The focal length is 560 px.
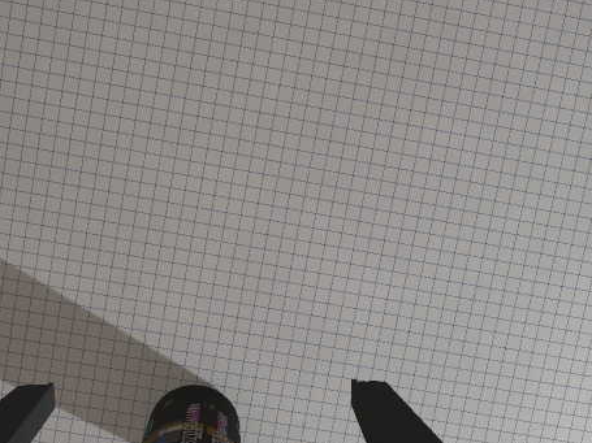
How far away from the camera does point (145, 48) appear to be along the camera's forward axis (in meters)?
0.303

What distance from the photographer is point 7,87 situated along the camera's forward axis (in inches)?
11.63

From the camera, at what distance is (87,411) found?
0.316 m

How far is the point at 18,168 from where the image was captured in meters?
0.300

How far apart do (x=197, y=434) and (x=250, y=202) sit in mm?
127

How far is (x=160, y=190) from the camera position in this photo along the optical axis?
0.310 metres

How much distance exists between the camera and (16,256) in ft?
0.997

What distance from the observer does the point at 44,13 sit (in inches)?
11.60

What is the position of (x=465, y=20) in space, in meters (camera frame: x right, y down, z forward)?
(0.094, -0.113, 0.323)

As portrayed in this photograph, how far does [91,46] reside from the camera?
0.299 metres

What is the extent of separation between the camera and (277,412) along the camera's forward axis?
1.083 feet

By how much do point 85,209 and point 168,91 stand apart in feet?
0.267

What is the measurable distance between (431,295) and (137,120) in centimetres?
19.7

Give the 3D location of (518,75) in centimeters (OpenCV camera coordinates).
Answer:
(12.5, -8.3, 32.9)

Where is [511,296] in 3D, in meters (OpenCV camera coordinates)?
(0.126, 0.044, 0.341)
